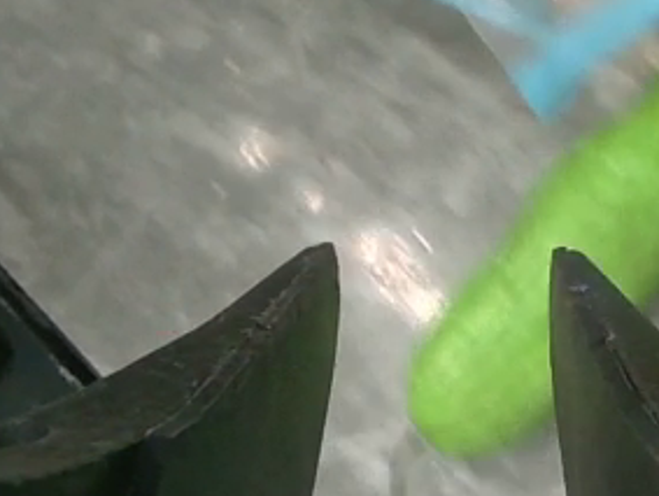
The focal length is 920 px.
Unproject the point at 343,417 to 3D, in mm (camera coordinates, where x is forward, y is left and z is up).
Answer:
(316, -6, -56)

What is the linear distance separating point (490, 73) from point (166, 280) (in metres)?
0.138

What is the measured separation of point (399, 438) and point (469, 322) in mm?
67

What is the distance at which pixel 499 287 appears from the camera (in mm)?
255

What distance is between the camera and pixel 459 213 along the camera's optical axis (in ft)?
0.986

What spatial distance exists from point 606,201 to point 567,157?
2.2 cm

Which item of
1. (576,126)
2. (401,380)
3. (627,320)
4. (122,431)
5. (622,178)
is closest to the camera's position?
(122,431)

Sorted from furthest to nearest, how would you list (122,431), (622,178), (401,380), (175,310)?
(175,310) → (401,380) → (622,178) → (122,431)

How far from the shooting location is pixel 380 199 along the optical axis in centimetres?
31.2

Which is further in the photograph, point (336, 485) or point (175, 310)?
point (175, 310)

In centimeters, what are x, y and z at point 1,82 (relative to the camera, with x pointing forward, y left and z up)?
(37.6, 12.7, 6.6)

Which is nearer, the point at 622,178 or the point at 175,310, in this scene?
the point at 622,178

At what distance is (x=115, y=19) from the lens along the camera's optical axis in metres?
0.356

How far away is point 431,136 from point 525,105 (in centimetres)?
3.3

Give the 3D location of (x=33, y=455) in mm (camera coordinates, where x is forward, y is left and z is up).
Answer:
(72, 21, -15)

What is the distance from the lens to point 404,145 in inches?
12.15

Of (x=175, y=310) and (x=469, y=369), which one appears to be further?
(x=175, y=310)

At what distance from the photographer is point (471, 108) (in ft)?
0.983

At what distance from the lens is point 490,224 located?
0.297 metres

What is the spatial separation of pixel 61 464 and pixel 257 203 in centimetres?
26.5

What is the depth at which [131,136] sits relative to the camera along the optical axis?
0.352m

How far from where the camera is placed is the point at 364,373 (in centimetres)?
31.3

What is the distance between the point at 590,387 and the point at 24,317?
0.994 ft
